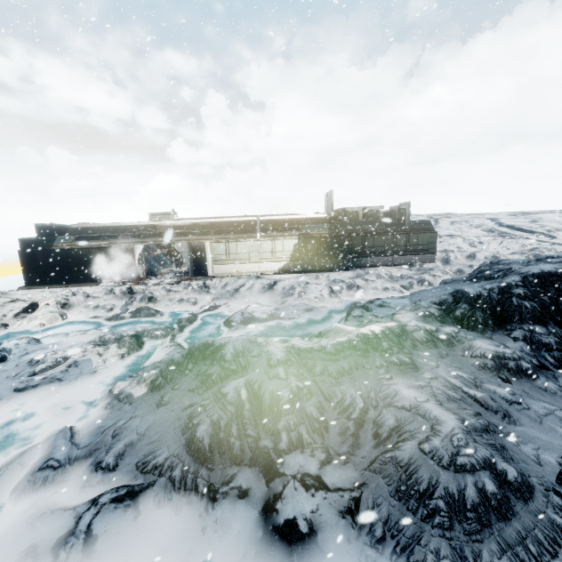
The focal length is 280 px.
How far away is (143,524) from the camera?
4734 mm

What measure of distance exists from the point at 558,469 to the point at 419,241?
19878mm

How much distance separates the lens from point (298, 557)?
411cm

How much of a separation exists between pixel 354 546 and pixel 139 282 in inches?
806

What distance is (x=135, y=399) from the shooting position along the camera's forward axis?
25.3 ft

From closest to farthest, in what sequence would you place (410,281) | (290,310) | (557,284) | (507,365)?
1. (507,365)
2. (557,284)
3. (290,310)
4. (410,281)

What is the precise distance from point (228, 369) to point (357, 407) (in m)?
3.22

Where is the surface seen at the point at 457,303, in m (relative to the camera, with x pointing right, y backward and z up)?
(7.55, -12.17, -0.96)

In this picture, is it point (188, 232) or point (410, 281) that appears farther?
point (188, 232)

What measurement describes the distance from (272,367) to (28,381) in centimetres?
825

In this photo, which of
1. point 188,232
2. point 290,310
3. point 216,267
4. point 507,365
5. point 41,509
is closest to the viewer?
point 41,509

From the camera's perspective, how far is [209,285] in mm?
20471

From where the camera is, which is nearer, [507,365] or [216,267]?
[507,365]

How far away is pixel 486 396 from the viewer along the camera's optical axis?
21.7ft

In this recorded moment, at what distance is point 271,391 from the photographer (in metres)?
6.39

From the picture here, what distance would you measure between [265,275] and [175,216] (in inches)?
446

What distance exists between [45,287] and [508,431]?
2723 centimetres

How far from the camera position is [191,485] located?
5201 mm

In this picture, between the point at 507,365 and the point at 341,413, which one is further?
the point at 507,365

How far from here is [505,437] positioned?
222 inches

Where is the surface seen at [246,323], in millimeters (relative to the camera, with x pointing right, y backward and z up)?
(-1674, -13937, -2061)

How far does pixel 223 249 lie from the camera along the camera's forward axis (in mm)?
22179

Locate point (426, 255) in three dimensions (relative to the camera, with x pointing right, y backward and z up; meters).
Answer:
(11.81, -23.10, 2.07)
